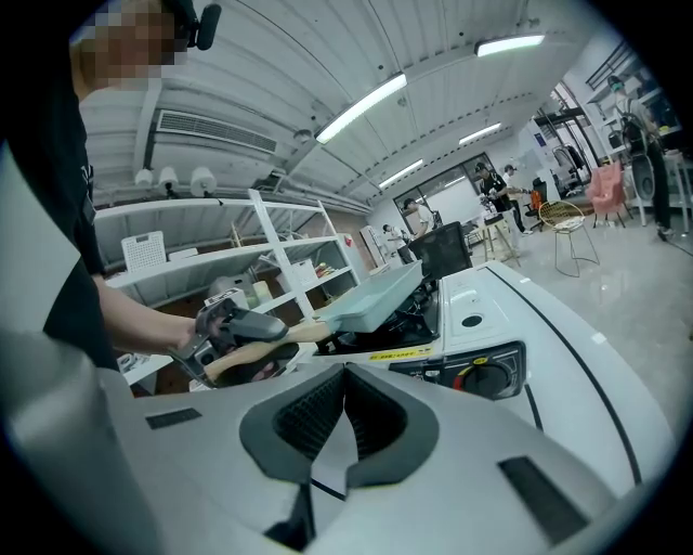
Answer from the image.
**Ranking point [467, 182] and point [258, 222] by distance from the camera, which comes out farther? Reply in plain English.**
Point [467, 182] is the farther one.

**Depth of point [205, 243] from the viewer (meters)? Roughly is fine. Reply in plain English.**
Depth: 1.2 m.

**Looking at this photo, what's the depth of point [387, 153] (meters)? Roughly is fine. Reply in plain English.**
Depth: 3.0 m.

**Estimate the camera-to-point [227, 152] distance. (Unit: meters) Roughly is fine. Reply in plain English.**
Its depth is about 1.2 m.

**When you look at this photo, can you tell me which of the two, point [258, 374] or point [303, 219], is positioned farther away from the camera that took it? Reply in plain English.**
I think point [303, 219].

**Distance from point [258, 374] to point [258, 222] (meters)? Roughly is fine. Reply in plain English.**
Roughly 1.8 m in a straight line.

